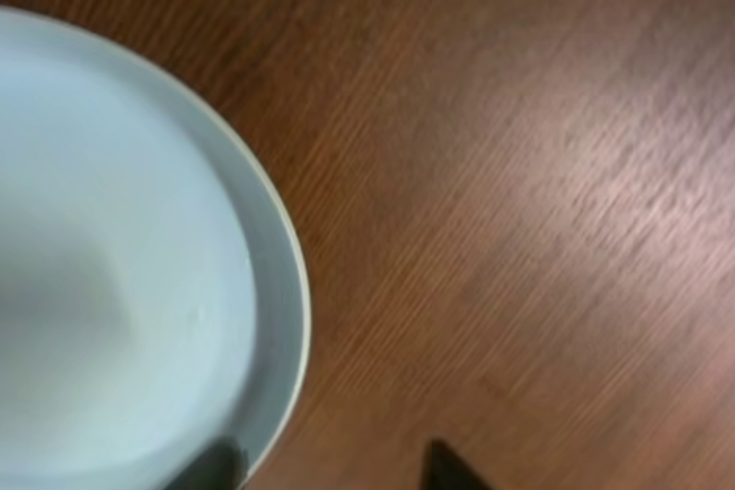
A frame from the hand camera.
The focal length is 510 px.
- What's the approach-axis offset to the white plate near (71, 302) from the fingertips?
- 88 millimetres.
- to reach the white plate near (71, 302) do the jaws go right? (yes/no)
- No.
